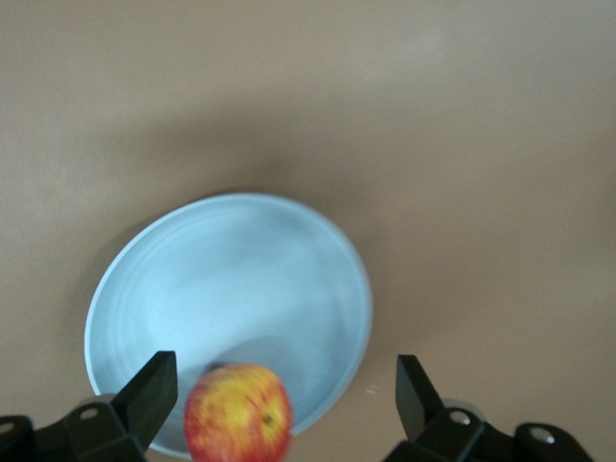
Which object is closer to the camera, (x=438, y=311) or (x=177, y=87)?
(x=177, y=87)

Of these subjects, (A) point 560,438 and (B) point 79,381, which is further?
(B) point 79,381

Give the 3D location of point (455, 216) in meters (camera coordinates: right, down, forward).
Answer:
(0.132, -0.017, 0.340)

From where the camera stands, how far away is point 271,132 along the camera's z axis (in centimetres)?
26.8

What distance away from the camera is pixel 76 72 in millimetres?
221

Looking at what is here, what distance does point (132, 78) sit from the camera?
0.232 meters

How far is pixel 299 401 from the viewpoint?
0.304 meters

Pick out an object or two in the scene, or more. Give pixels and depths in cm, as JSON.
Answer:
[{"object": "blue plate", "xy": [231, 279], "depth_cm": 27.3}, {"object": "apple", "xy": [239, 416], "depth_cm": 24.1}]

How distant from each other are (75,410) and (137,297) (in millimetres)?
150

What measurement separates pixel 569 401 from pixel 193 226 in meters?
0.494

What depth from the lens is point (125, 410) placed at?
0.373 ft

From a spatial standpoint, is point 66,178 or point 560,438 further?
point 66,178

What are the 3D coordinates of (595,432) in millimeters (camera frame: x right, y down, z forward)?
(373, 259, 487)

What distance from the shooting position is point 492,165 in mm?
343

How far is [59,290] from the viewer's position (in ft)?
0.786

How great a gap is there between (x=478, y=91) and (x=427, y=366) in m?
0.258

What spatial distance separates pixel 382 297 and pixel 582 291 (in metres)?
0.267

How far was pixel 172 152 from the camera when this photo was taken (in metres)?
0.248
